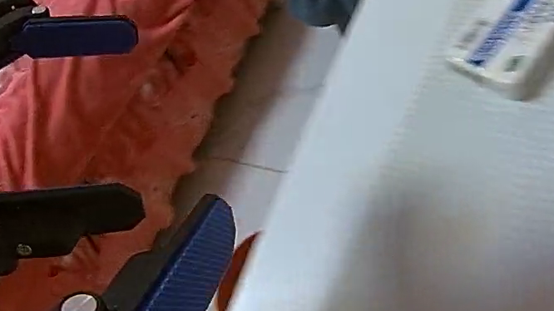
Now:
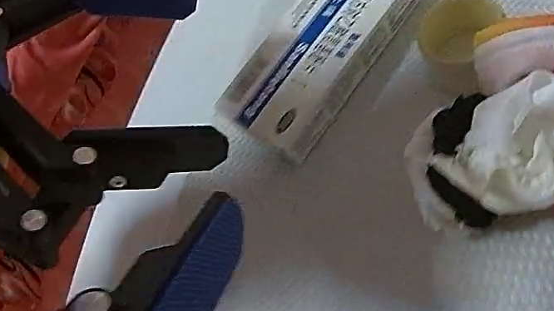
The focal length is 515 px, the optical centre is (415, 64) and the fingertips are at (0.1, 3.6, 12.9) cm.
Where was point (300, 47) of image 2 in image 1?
[512, 13]
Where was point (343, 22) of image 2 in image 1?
out of view
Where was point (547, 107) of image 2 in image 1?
out of view
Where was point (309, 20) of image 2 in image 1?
out of view
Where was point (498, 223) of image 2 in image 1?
out of view
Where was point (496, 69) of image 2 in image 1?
out of view
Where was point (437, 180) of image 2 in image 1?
out of view
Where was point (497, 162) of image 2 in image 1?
out of view
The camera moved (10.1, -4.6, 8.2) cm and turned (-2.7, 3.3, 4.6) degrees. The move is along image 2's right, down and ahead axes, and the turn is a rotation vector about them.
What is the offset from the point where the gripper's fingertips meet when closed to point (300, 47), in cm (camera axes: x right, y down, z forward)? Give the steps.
In image 1: (512, 13)
Lens distortion: small
Corrected for the turn = (512, 13) rotated by (2.7, -3.3, -4.6) degrees = (477, -17)
Shift in x = 477 - 300 = 177 px
Pixels from centre = 477 - 415 = 62 px
Depth = (focal length * move right - pixels from centre * move ahead) / shift = (515 * 10.1 - 62 * 8.2) / 177 = (5201.5 - 508.4) / 177 = 4693.1 / 177 = 26.5 cm
Right of the camera = (x - centre x) * depth / focal length = (300 - 415) * 26.5 / 515 = -5.9 cm
Down from the camera = (y - centre y) * depth / focal length = (47 - 64) * 26.5 / 515 = -0.9 cm
Offset = (right, down, depth) - fingertips = (-5.9, -0.9, 26.5) - (0.1, 3.6, 12.9) = (-6.0, -4.5, 13.6) cm
Would closing now pinch that exact spot? no
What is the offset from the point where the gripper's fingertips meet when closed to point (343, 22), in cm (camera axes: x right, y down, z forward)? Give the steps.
In image 1: out of view, so can't triangulate
Estimated depth ~ 25.7 cm
Right of the camera = (x - centre x) * depth / focal length = (343 - 415) * 25.7 / 515 = -3.6 cm
Down from the camera = (y - centre y) * depth / focal length = (22 - 64) * 25.7 / 515 = -2.1 cm
Offset = (right, down, depth) - fingertips = (-3.6, -2.1, 25.7) - (0.1, 3.6, 12.9) = (-3.7, -5.7, 12.8) cm
Would closing now pinch that exact spot? no
